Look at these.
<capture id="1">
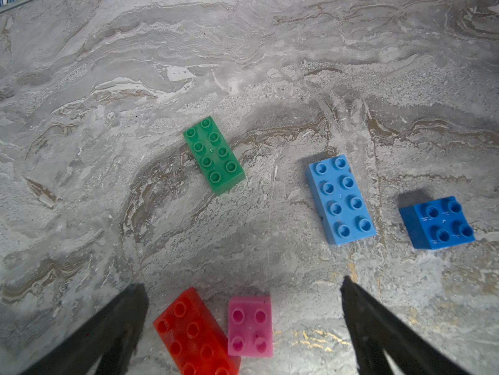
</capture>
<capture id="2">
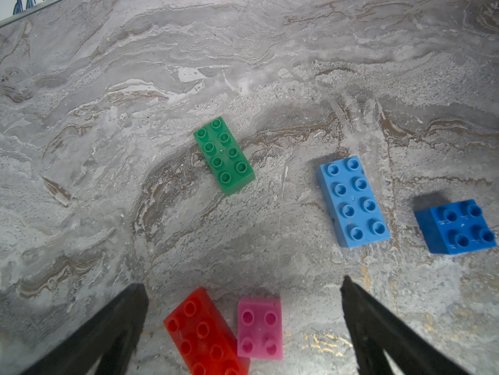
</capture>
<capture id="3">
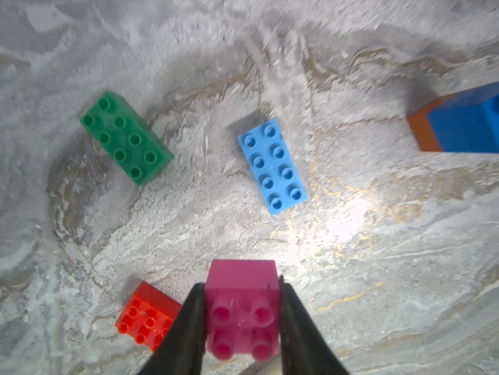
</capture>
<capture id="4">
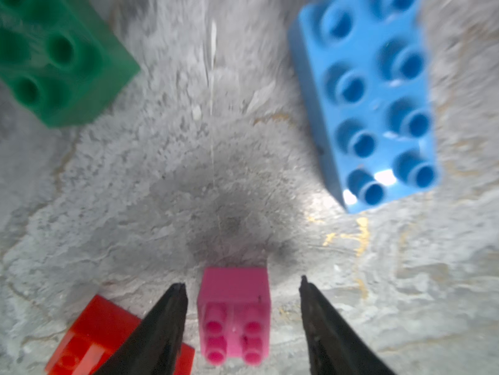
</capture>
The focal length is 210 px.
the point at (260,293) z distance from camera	9.2 cm
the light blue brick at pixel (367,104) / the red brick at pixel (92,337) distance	14.5 cm
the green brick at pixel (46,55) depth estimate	5.5 cm
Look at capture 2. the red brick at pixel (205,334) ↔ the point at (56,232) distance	18.1 cm
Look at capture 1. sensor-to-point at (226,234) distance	18.9 cm
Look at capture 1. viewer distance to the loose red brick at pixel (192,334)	15.4 cm
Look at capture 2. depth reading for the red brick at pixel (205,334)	15.4 cm
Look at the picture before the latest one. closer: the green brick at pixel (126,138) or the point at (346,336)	the green brick at pixel (126,138)
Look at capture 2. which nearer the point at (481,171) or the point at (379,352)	the point at (379,352)
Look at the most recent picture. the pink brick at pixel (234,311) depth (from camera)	8.9 cm
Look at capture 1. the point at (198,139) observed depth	19.5 cm
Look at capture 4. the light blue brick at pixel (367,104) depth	6.4 cm
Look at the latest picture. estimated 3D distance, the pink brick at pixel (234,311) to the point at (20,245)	11.0 cm
